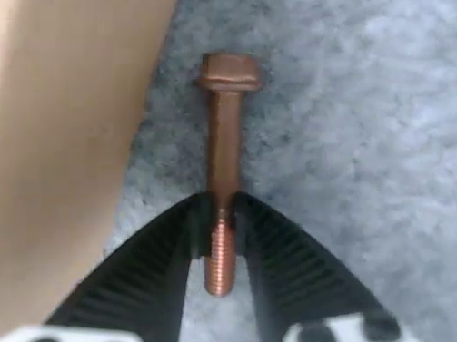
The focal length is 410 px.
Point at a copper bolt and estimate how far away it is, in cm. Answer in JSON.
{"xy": [228, 74], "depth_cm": 10.4}
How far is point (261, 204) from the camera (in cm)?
11.0
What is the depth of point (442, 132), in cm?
11.0
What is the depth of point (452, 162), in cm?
11.1
